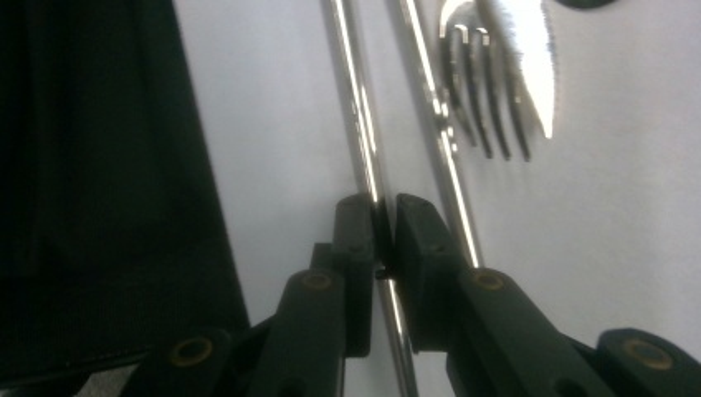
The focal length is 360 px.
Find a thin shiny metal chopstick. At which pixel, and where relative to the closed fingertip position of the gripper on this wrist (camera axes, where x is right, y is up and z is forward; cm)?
[356,106], offset (-0.7, 3.4, -0.5)

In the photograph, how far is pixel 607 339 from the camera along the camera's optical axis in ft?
0.183

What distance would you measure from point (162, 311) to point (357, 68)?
0.714ft

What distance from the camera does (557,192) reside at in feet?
0.378

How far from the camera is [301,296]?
6.3 centimetres

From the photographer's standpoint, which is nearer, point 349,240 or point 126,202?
point 349,240

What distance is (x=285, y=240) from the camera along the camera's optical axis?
0.360 ft

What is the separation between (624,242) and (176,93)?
0.626 feet

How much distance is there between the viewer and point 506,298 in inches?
2.49

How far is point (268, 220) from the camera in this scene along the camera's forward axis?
0.109 m

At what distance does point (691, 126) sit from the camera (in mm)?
116

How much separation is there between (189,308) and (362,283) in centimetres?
21.1

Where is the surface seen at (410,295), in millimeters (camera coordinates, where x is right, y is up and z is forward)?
(13, -21, 78)

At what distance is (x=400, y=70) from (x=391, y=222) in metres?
0.047

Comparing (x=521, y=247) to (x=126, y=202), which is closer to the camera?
(x=521, y=247)

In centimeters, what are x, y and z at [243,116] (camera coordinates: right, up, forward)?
(-3.1, 2.4, 10.5)

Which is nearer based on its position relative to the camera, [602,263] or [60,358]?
[602,263]

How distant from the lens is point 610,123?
0.375ft
